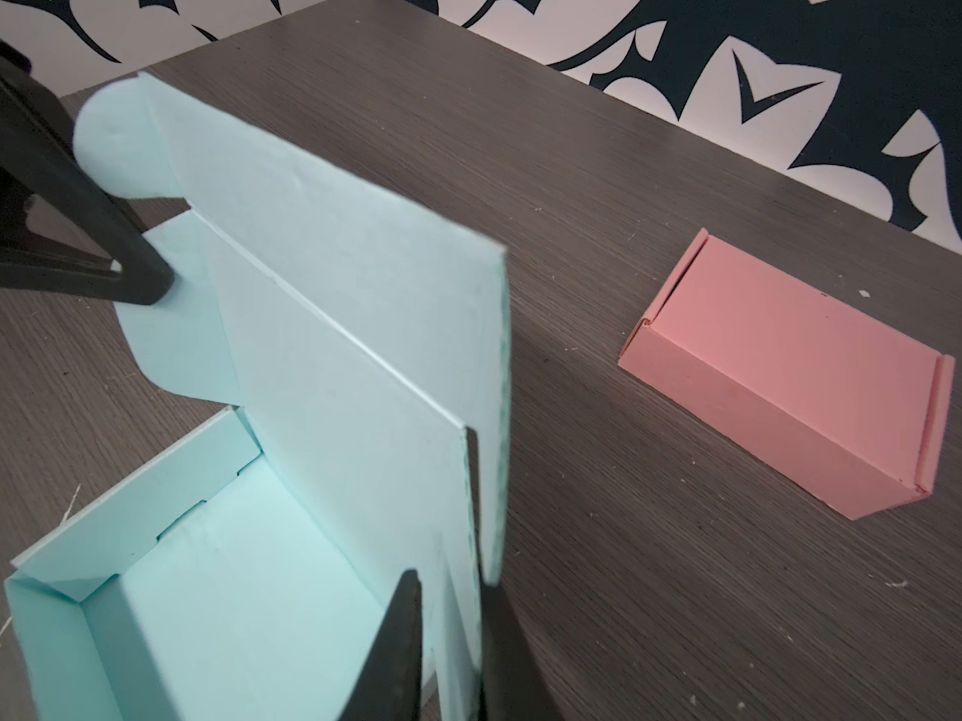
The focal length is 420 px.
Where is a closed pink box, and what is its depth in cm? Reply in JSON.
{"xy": [789, 384], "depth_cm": 23.4}
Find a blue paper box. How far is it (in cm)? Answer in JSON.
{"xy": [330, 334], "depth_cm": 10.3}
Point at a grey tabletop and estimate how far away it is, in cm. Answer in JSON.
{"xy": [593, 164], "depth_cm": 42.6}
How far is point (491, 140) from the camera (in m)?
0.445
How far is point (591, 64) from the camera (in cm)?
51.7
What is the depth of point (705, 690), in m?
0.193
